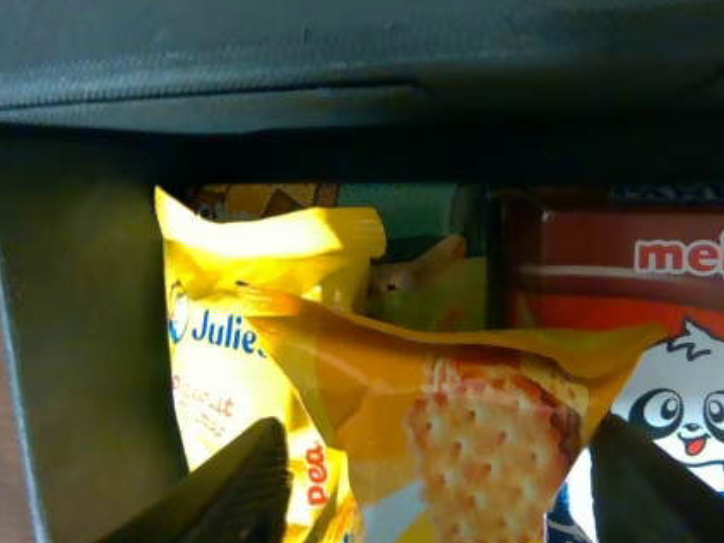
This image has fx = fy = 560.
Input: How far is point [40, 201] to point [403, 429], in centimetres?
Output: 8.1
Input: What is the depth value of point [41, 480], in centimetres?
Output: 11.4
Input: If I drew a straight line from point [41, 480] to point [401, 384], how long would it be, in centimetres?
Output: 7.7
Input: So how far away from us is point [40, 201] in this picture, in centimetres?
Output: 11.2
